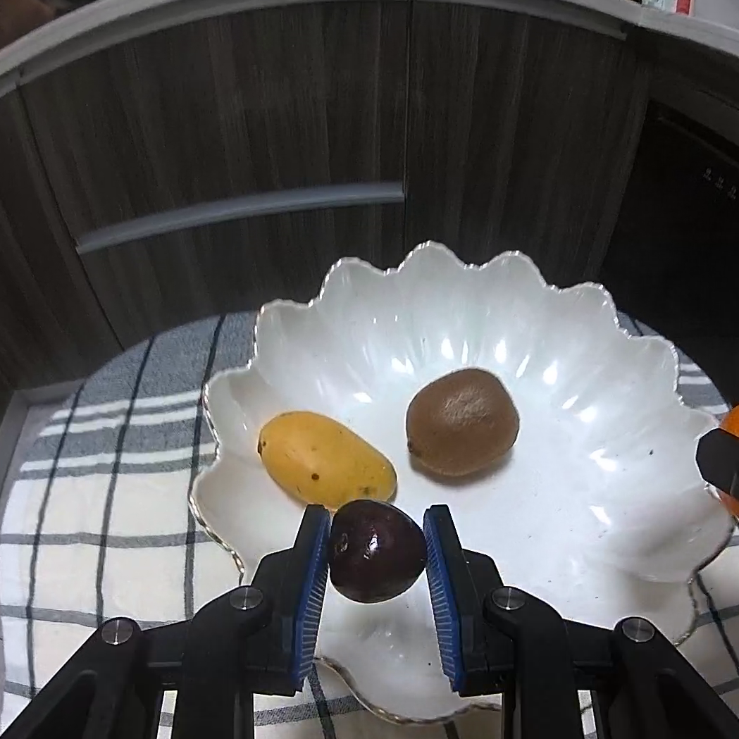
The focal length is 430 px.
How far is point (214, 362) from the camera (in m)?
0.322
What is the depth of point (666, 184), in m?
0.506
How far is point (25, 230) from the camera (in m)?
0.535
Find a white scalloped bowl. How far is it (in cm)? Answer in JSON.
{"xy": [598, 515], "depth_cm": 23.2}
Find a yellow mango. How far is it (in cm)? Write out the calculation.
Pixel: (308, 451)
Endpoints: (299, 500), (350, 430)
Apparent size = √((350 - 299)² + (500 - 430)²) = 87 px
Actual size ≈ 4.5 cm
Distance = focal length · actual size / apparent size = 430 · 4.5 / 87 = 22.2 cm
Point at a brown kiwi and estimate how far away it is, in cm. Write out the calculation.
Pixel: (461, 423)
Endpoints: (409, 449), (511, 398)
Apparent size = √((511 - 409)² + (449 - 398)²) = 114 px
Actual size ≈ 6.3 cm
Distance = focal length · actual size / apparent size = 430 · 6.3 / 114 = 23.8 cm
